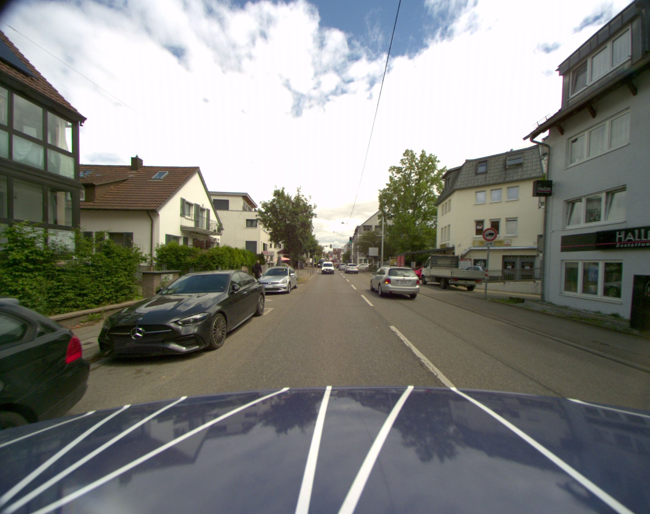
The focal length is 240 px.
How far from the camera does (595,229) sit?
29.5 feet

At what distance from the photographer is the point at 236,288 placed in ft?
20.3

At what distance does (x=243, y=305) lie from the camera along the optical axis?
19.5 ft

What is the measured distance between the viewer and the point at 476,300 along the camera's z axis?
37.2 feet

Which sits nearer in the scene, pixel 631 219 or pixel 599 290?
pixel 631 219

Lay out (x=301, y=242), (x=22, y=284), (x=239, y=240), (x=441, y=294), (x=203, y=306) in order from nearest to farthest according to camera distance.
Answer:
(x=203, y=306) → (x=22, y=284) → (x=441, y=294) → (x=301, y=242) → (x=239, y=240)

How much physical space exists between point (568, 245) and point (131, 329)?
14.8m

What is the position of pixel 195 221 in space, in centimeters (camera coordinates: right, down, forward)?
(-1030, -277, 1947)

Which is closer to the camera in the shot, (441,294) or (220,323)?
(220,323)

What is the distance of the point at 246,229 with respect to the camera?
101ft

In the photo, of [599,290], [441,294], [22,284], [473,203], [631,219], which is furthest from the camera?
[473,203]

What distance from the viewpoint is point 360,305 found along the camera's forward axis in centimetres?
939

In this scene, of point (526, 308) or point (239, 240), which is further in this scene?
point (239, 240)

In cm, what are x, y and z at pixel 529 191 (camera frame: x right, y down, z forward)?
(1779, -563, 2089)

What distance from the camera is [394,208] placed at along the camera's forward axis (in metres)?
40.6

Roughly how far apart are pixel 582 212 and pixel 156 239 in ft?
71.9

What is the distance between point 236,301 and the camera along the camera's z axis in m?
5.56

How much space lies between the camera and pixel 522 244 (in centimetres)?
2106

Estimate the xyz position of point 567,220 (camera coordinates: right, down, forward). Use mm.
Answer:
(10417, -1569, 10236)

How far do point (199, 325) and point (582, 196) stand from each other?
1406 cm

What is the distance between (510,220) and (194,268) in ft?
84.5

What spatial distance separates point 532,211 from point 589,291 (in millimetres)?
14562

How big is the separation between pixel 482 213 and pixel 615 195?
50.3ft
